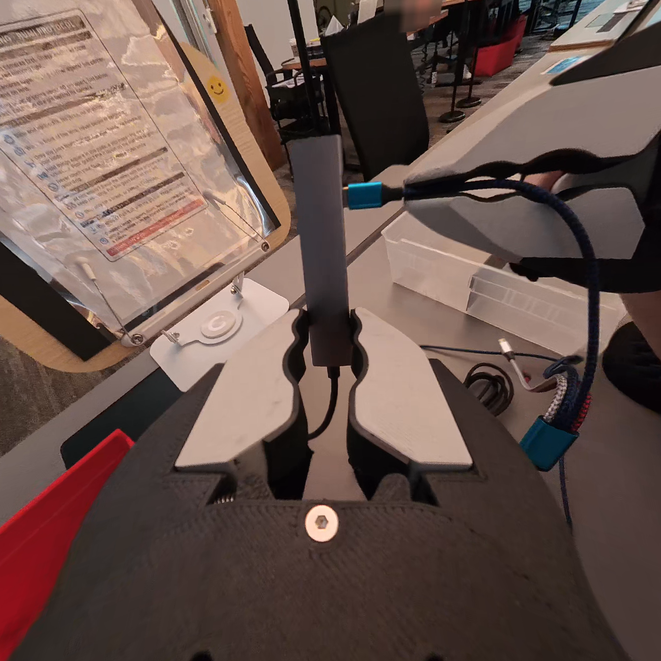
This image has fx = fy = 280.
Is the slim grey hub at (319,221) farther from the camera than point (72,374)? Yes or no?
No

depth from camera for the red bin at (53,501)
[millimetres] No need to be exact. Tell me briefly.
Depth: 259 mm.

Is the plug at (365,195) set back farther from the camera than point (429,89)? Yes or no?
No

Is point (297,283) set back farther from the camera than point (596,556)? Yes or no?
Yes

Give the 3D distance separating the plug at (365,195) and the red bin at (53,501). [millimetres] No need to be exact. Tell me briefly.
Looks like 376 mm.

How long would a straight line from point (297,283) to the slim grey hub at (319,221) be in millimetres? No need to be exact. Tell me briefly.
About 421 mm.

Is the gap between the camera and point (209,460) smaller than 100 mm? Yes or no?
Yes

